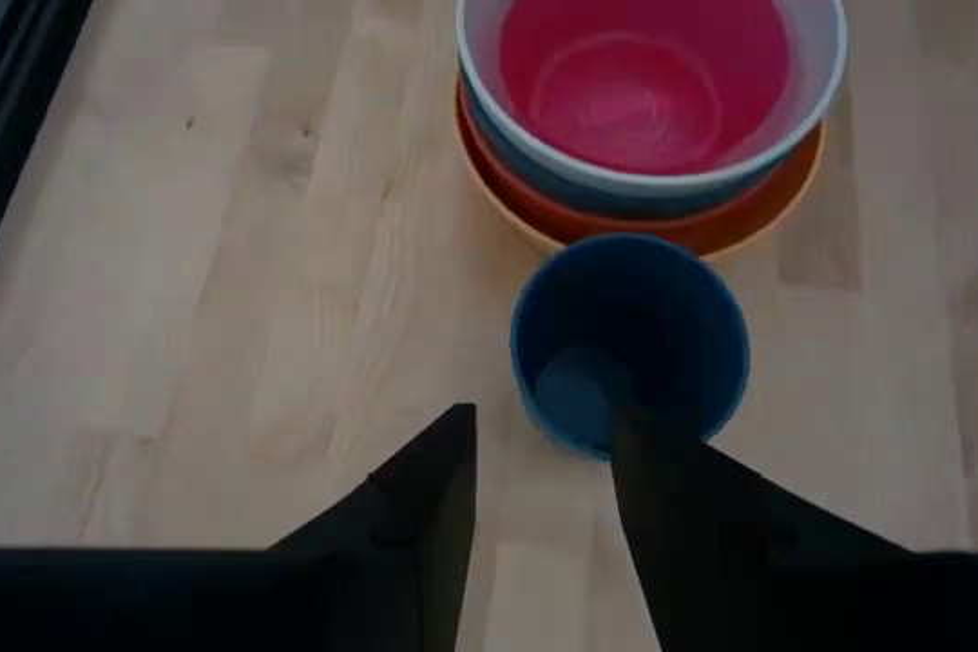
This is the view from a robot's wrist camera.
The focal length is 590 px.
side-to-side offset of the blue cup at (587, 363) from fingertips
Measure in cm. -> right 3.9
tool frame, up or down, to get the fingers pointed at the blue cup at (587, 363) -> down
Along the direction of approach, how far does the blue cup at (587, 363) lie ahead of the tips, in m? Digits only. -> 0.172
